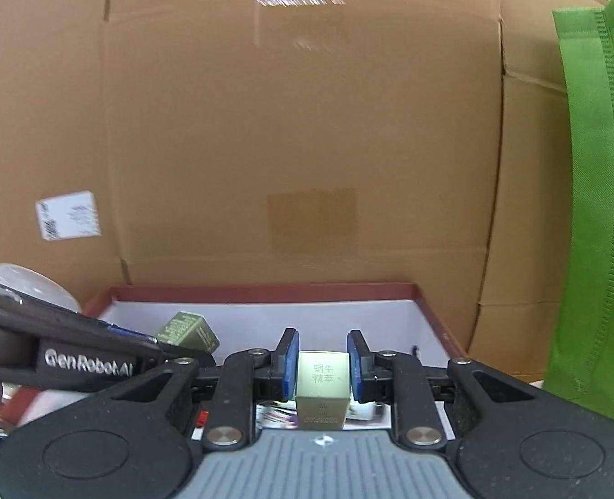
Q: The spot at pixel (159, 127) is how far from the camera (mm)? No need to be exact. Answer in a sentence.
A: The depth is 240 mm.
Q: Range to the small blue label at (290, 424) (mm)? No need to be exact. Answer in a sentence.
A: I'd need a view that shows the small blue label, and this one doesn't.
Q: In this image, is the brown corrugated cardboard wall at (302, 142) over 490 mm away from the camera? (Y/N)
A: N
